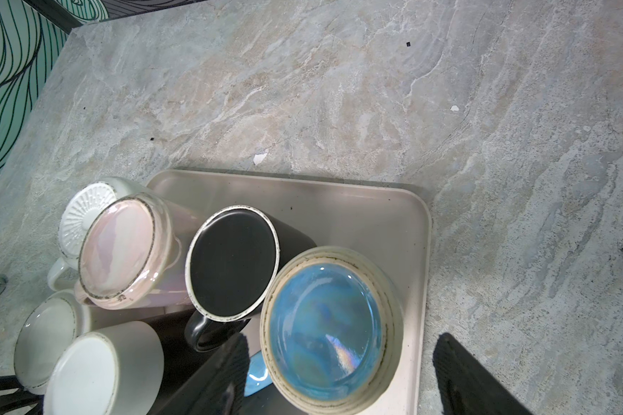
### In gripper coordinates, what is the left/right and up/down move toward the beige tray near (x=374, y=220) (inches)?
Right 1.5 inches, down 1.5 inches.

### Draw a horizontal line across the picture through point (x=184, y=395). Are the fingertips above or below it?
Above.

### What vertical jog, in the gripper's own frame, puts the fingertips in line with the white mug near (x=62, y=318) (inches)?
Down 3.9 inches.

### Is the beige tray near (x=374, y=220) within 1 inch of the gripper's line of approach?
No.

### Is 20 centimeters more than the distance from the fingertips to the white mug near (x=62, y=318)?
No.

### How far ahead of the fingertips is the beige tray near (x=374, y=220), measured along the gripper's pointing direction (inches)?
6.6 inches.

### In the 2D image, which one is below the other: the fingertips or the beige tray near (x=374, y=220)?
The fingertips.

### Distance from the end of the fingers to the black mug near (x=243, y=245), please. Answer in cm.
11.8 centimeters.

